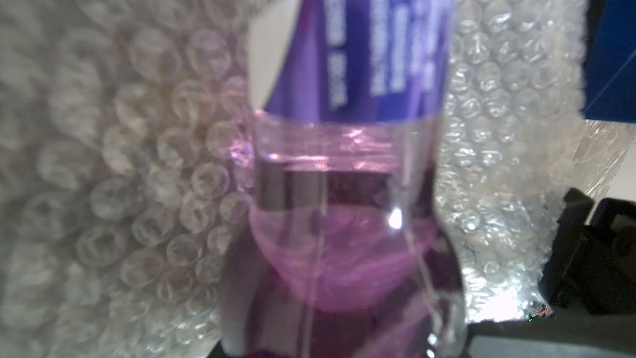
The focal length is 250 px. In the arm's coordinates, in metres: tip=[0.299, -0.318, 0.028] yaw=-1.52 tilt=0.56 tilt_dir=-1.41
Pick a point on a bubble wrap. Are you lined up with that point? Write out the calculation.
Bubble wrap: at (513, 123)
Where the gripper would land: (316, 275)
Error right in the picture: about 0.094 m
Error up in the picture: about 0.055 m
Picture right, in the arm's axes = (cos(yaw), sin(yaw)) = (cos(-1.52), sin(-1.52)) = (0.051, -0.999)
Picture up, in the arm's axes = (-sin(yaw), cos(yaw)) = (0.999, 0.051)
Move = error right * picture right + error up * picture up = 0.094 * (0.051, -0.999) + 0.055 * (0.999, 0.051) = (0.060, -0.091) m
Target = tip + move = (0.299, -0.318) + (0.060, -0.091) = (0.359, -0.409) m
Distance to move = sqrt(0.060^2 + (-0.091)^2) = 0.109 m
Lined up (within 0.02 m)? 0.109 >= 0.02, so no
